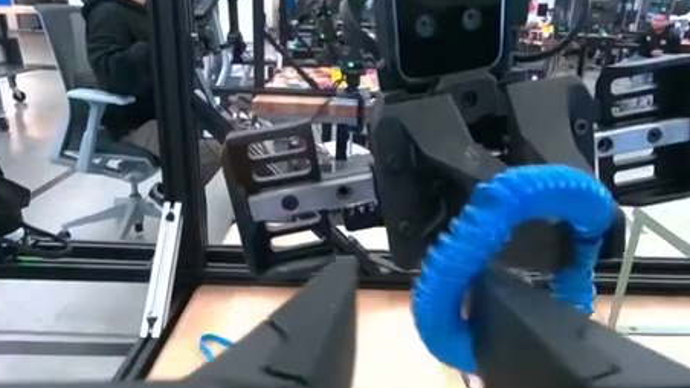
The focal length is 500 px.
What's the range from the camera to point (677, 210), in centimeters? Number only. 48.4
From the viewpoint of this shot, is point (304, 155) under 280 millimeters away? yes
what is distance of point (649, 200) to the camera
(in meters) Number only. 0.196
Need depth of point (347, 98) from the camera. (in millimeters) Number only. 1793
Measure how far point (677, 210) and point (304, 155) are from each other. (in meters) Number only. 0.459
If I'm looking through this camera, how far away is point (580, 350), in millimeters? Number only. 64
